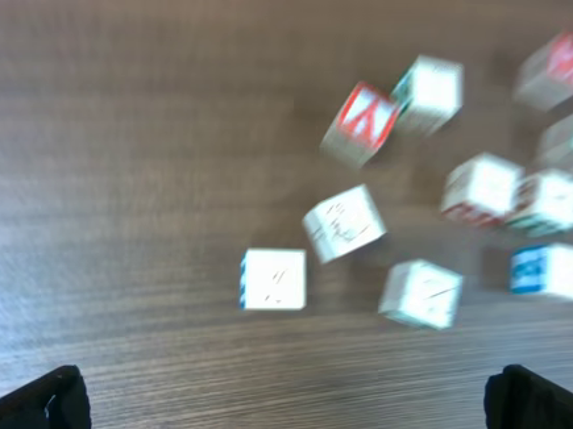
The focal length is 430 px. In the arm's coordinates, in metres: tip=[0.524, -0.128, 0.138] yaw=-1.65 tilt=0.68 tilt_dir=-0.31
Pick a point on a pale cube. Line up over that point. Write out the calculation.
Pale cube: pixel (344, 225)
Spot straight below the gripper: (243, 351)
Gap right in the picture ≈ 0.049 m
Gap up in the picture ≈ 0.067 m
Picture right, in the arm's axes = (cos(yaw), sin(yaw)) = (cos(-1.65), sin(-1.65)) = (-0.079, -0.997)
Picture up, in the arm's axes = (-sin(yaw), cos(yaw)) = (0.997, -0.079)
Move = gap right × picture right + gap up × picture up = 0.049 × (-0.079, -0.997) + 0.067 × (0.997, -0.079) = (0.063, -0.054) m
Goal = tip + move = (0.524, -0.128) + (0.063, -0.054) = (0.587, -0.182) m
Length of the move = √(0.063² + (-0.054)²) = 0.083 m
Already lined up (within 0.02 m)? 0.083 ≥ 0.02, so no
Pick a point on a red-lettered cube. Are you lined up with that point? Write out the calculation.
Red-lettered cube: pixel (362, 125)
Spot straight below the gripper: (243, 351)
Gap right in the picture ≈ 0.059 m
Gap up in the picture ≈ 0.125 m
Picture right, in the arm's axes = (cos(yaw), sin(yaw)) = (cos(-1.65), sin(-1.65)) = (-0.079, -0.997)
Picture up, in the arm's axes = (-sin(yaw), cos(yaw)) = (0.997, -0.079)
Move = gap right × picture right + gap up × picture up = 0.059 × (-0.079, -0.997) + 0.125 × (0.997, -0.079) = (0.120, -0.069) m
Goal = tip + move = (0.524, -0.128) + (0.120, -0.069) = (0.644, -0.197) m
Length of the move = √(0.120² + (-0.069)²) = 0.138 m
Lined up (within 0.02 m)? 0.138 ≥ 0.02, so no
